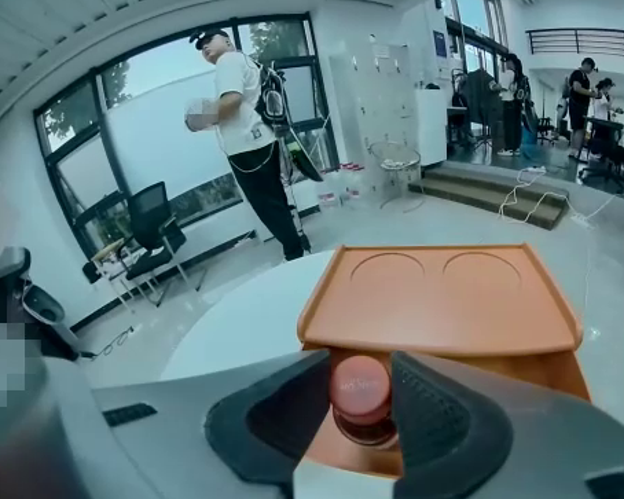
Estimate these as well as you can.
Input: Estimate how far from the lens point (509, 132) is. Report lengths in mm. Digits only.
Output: 2073
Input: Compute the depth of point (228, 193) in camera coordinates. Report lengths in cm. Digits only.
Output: 271.0
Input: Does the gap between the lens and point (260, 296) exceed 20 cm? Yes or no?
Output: yes
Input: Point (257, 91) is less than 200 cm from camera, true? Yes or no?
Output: yes
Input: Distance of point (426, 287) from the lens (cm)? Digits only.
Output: 18.4
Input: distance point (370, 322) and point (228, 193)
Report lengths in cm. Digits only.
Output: 290.0
